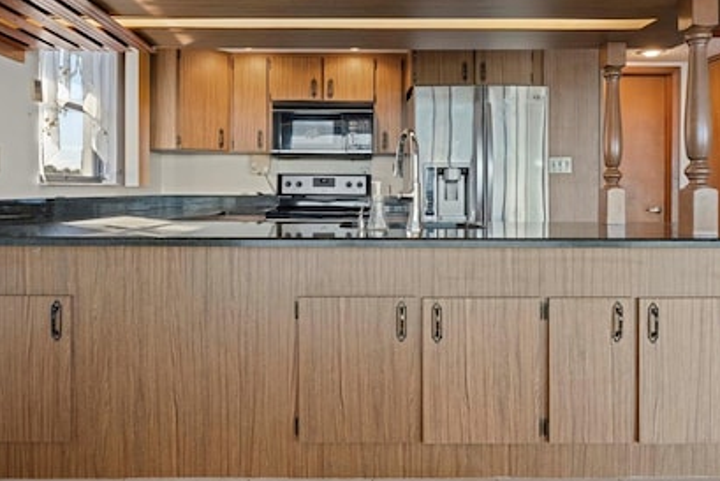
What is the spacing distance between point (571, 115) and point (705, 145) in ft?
6.84

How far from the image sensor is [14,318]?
2352 mm

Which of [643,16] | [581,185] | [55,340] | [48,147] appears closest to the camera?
[55,340]

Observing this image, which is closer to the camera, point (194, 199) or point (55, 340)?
point (55, 340)

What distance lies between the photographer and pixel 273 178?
216 inches

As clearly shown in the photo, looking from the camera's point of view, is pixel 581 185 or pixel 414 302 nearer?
pixel 414 302

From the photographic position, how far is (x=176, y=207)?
5320 millimetres

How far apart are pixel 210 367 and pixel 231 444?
29 centimetres

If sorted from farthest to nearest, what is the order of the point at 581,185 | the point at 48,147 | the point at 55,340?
the point at 581,185 → the point at 48,147 → the point at 55,340

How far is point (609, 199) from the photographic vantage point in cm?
318

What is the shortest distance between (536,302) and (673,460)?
0.77 metres

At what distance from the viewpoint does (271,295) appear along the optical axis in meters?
2.39

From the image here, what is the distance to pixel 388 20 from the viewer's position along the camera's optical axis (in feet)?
9.39

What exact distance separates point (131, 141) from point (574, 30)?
3087 millimetres

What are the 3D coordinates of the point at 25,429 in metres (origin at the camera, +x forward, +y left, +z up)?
(2.38, 1.19, -0.66)

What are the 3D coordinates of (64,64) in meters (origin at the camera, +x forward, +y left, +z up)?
(3.82, 1.75, 1.04)

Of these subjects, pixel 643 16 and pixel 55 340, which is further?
pixel 643 16

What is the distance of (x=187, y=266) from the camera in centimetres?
238

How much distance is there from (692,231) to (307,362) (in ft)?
5.17

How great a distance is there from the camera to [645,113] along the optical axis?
569 cm

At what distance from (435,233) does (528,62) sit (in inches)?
100

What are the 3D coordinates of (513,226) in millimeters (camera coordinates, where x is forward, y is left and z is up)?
(2969, -684, 66)

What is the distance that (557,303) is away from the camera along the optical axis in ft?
7.80
